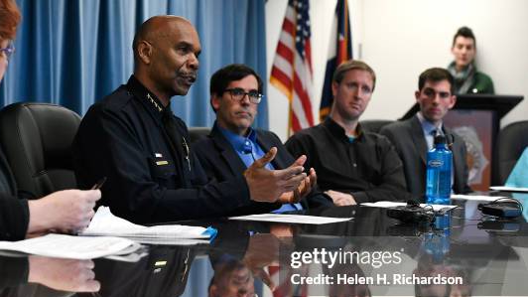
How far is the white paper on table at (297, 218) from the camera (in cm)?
202.7
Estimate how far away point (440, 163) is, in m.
3.045
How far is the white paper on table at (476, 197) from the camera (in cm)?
320.2
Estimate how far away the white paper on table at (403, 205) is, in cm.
263.1
